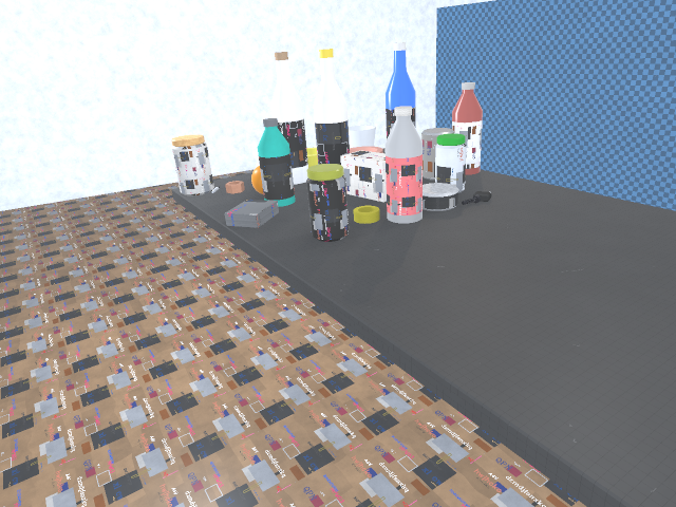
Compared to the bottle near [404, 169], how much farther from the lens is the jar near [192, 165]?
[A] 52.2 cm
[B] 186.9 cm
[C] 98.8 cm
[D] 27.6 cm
D
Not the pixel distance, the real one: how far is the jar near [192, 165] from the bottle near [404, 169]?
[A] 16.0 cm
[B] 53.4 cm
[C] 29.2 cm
B
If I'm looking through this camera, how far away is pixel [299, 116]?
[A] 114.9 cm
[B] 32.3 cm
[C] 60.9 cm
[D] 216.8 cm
A
